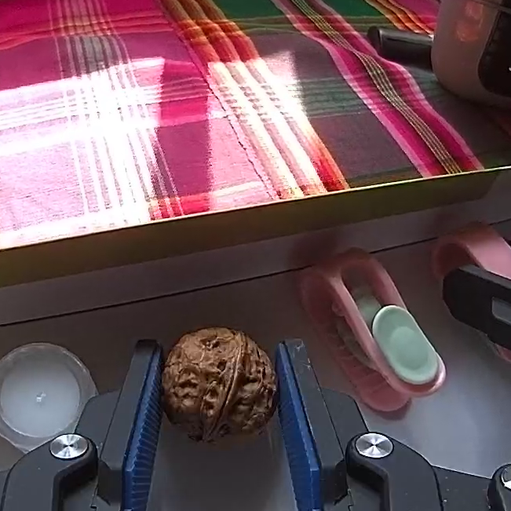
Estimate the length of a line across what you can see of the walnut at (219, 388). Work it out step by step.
True size ≈ 2.7 cm
Edge pixels: (219, 327), (219, 439)
Apparent size = 439 - 327 = 112 px
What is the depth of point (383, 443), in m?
0.077
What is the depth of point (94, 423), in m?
0.086
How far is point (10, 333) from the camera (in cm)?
12.7
